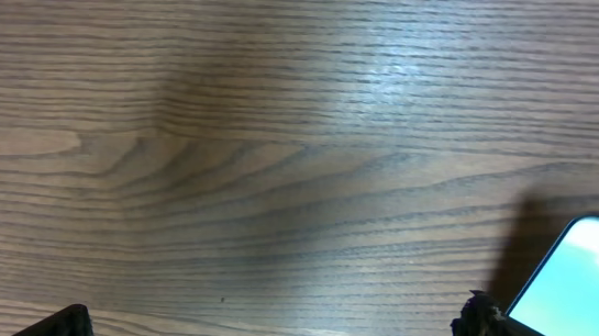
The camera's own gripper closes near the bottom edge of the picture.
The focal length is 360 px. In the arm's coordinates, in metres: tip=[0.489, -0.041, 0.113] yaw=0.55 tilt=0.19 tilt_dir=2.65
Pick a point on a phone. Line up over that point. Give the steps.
Phone: pixel (564, 305)
Where the gripper would land: (284, 199)
Error right in the image ≈ 0.166 m
Error up in the image ≈ -0.057 m
Image right, in the arm's axes = (cos(yaw), sin(yaw)) = (cos(0.55), sin(0.55)) = (0.853, 0.523)
Image up, in the arm's axes = (-sin(yaw), cos(yaw)) = (-0.523, 0.853)
Move = error right * image right + error up * image up = 0.166 * (0.853, 0.523) + (-0.057) * (-0.523, 0.853) = (0.171, 0.038) m
Target = tip + move = (0.489, -0.041) + (0.171, 0.038) = (0.660, -0.003) m
Distance to move = sqrt(0.171^2 + 0.038^2) = 0.175 m
Lined up already (within 0.02 m)? 0.175 >= 0.02, so no
